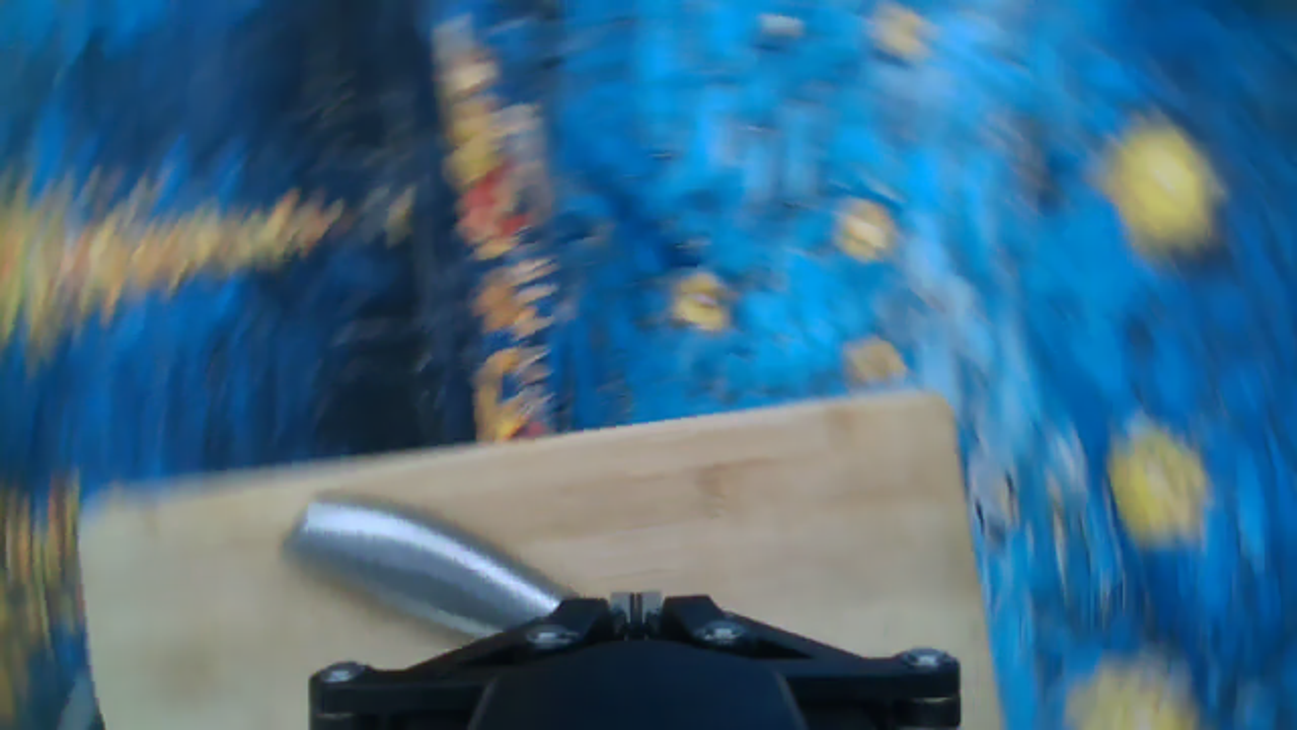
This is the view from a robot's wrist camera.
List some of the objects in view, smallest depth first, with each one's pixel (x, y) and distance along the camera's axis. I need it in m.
1. silver metal knife: [418, 564]; 0.335 m
2. wooden cutting board: [846, 522]; 0.348 m

